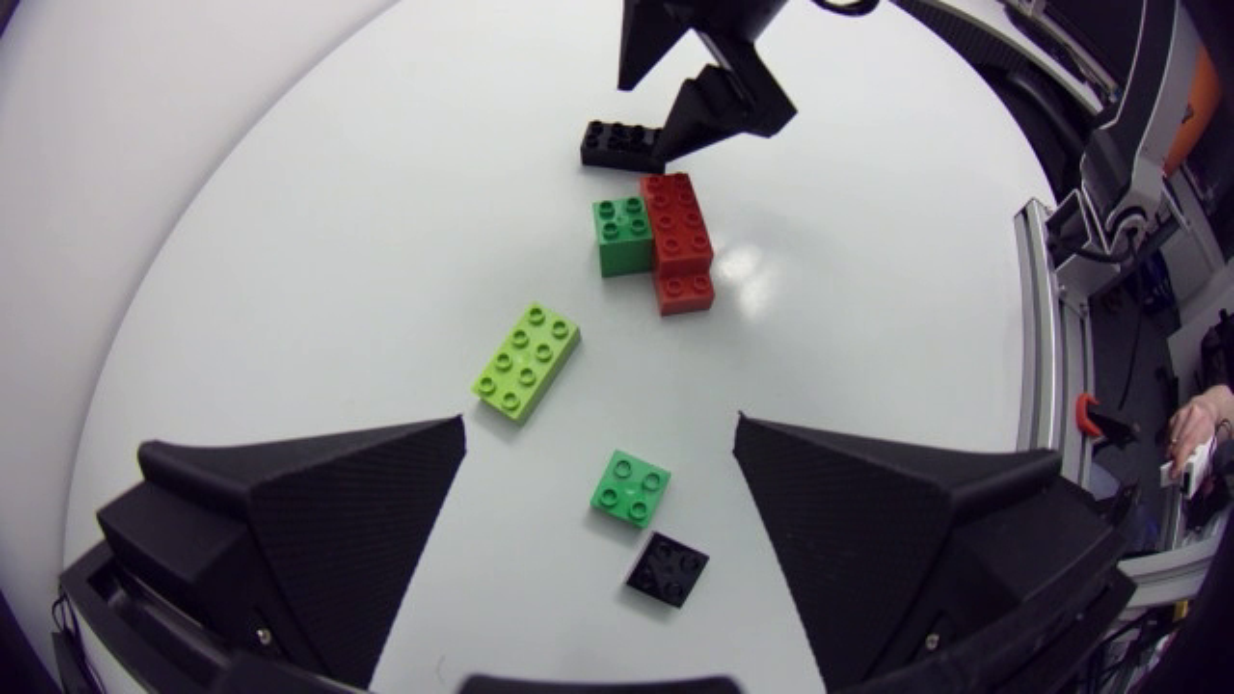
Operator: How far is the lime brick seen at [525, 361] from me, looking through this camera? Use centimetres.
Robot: Depth: 23.6 cm.
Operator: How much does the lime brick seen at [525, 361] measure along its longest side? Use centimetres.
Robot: Estimated 6.2 cm.
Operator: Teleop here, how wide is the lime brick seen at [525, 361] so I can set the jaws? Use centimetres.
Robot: I'd estimate 3.4 cm.
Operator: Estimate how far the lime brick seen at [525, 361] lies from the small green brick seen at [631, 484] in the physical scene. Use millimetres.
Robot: Around 87 mm.
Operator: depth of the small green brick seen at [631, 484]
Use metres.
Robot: Looks like 0.207 m.
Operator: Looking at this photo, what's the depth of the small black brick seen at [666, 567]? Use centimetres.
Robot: It's about 18.8 cm away.
